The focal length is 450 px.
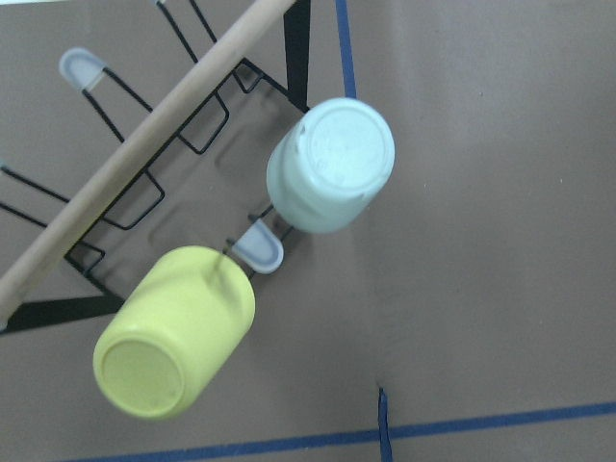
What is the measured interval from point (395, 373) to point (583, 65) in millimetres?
336

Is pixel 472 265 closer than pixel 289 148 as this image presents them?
No

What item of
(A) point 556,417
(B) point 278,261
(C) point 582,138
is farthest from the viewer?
(C) point 582,138

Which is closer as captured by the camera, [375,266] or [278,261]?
[278,261]

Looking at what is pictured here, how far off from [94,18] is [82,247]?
20.9 centimetres

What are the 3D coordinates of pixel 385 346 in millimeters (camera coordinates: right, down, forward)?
(66, 97, 385)

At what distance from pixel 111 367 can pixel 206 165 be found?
0.213 meters

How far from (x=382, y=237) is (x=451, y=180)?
0.082 meters

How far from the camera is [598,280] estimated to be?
399 mm

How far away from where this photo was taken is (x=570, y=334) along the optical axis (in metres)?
0.393

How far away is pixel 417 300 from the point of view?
0.390 m

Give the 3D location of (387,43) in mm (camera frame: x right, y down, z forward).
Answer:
(73, -176, 415)

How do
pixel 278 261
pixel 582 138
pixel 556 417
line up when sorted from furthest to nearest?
pixel 582 138
pixel 556 417
pixel 278 261

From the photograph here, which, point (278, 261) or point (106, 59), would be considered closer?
point (278, 261)

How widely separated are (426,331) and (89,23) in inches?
16.08

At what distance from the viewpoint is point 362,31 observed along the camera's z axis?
41.5 cm

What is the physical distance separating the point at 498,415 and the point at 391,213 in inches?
7.71

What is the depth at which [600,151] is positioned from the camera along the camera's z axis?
411 mm

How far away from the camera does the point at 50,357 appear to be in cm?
37.3

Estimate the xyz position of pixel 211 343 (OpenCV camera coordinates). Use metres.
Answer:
(-0.052, 0.059, 0.241)

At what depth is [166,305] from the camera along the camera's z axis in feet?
0.766

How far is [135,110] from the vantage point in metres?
0.398

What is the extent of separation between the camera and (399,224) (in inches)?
15.63
